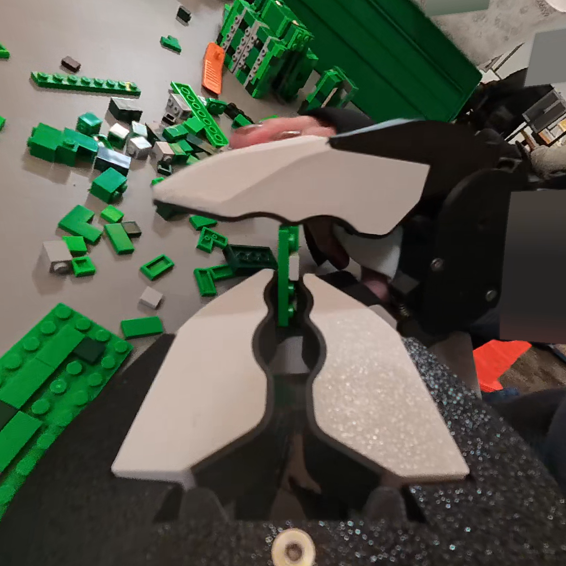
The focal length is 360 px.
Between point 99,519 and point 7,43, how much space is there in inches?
10.28

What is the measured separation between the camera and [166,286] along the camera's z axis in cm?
17.7

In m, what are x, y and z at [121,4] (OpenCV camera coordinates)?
(-0.131, -0.225, 0.312)

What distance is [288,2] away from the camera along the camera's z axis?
0.476 metres

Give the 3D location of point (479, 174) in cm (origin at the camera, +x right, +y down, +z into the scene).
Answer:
(7.2, -3.9, 13.4)

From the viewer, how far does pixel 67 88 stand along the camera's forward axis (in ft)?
0.712

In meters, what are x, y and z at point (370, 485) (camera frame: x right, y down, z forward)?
(0.016, 0.038, 0.064)

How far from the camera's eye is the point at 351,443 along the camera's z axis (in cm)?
6.6

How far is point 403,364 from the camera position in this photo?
0.085 meters

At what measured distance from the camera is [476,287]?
15.8 centimetres

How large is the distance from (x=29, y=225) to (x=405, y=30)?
0.493 metres

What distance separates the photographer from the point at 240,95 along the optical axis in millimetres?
344

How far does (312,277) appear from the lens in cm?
12.1

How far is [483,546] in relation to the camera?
0.051 m
